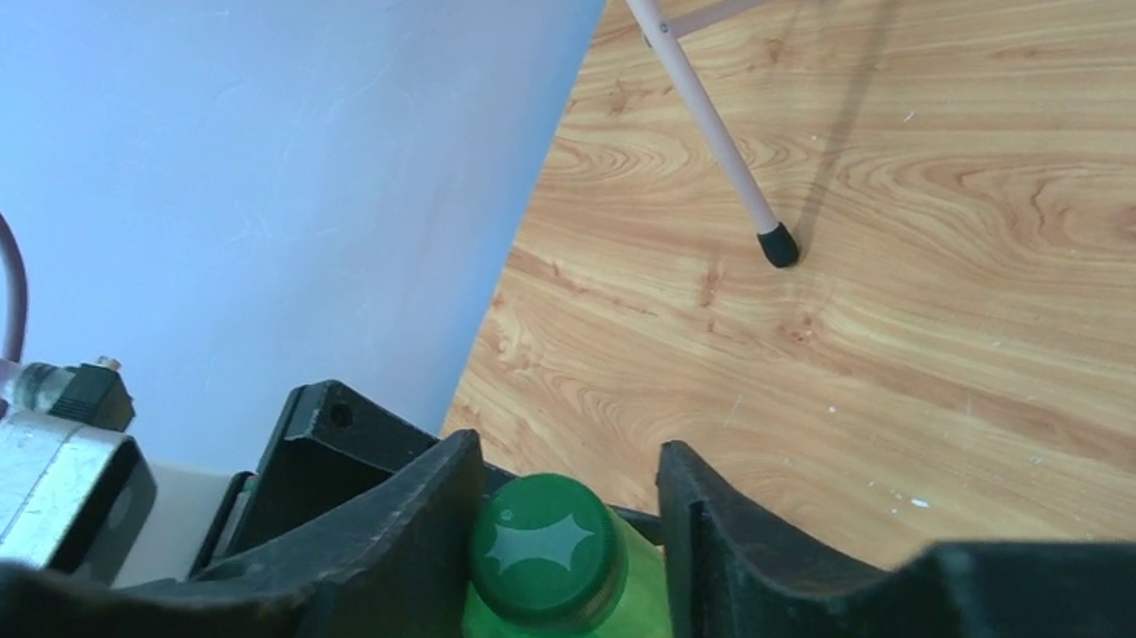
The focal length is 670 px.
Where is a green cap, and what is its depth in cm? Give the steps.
Location: (549, 556)
Edges: (549, 475), (549, 629)
Apparent size = 629 - 475 = 154 px
Actual size ≈ 2.7 cm
Depth = focal length * actual size / apparent size = 670 * 2.7 / 154 = 11.7 cm
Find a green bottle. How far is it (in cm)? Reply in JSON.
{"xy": [566, 609], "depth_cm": 11.0}
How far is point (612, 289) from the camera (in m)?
0.562
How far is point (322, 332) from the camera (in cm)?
68.2
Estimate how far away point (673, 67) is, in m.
0.359
